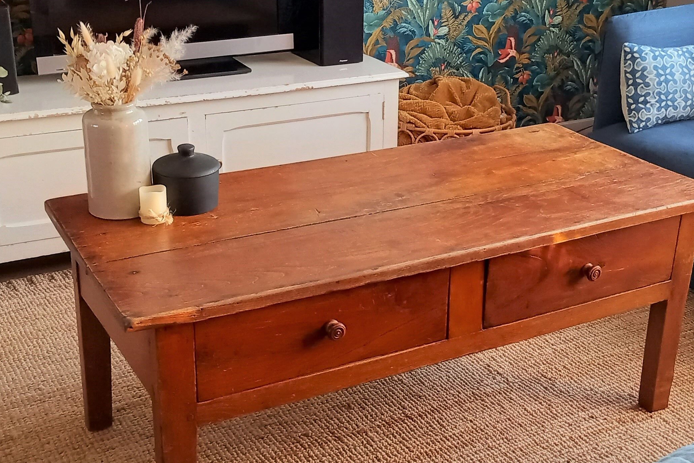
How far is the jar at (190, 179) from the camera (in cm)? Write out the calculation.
Edge pixels: (186, 143), (186, 215)
Actual span ≈ 13.8 cm
Apparent span = 215 − 143 = 72 px
Focal length ≈ 970 px
Distance from the camera = focal length × actual span ÷ apparent span = 970 × 13.8 ÷ 72 = 185.9 cm
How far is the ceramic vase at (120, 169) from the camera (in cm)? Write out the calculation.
Edge pixels: (113, 105), (122, 219)
Actual span ≈ 21.3 cm
Apparent span = √((122 − 113)² + (219 − 105)²) = 114 px
Distance from the camera = focal length × actual span ÷ apparent span = 970 × 21.3 ÷ 114 = 181.2 cm
